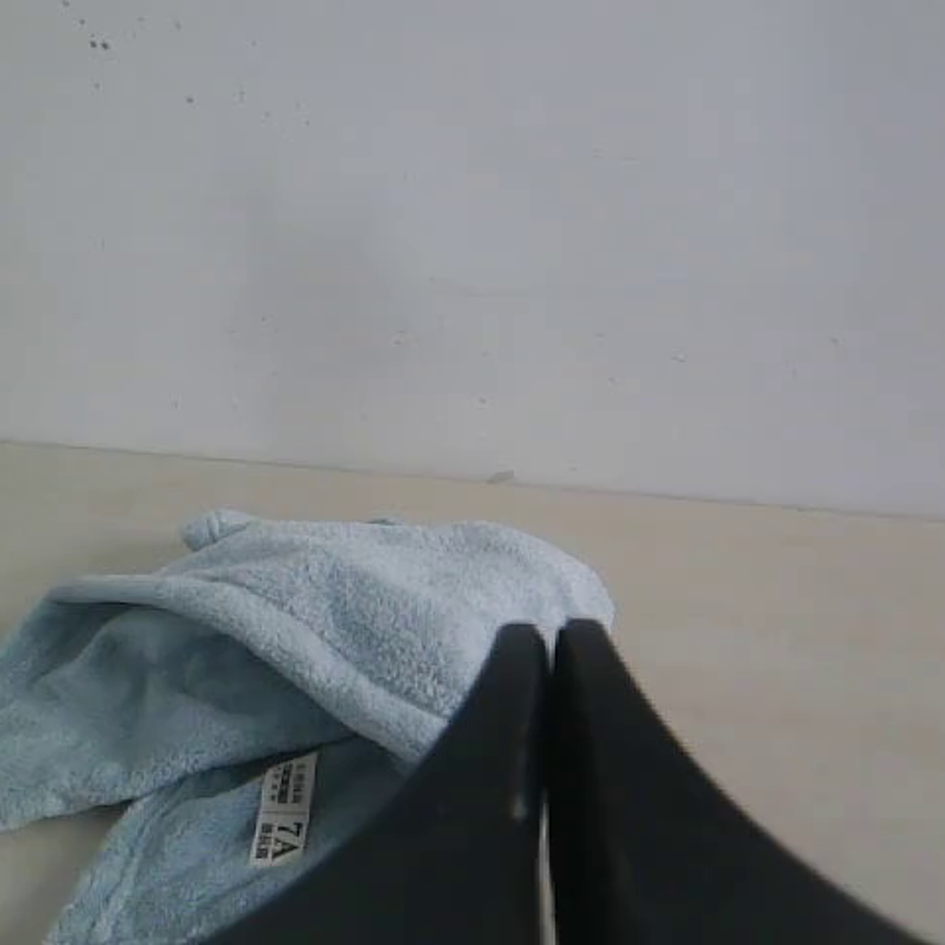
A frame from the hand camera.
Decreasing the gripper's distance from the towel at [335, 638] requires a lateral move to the left.
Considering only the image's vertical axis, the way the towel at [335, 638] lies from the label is up.
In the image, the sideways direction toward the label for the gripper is left.
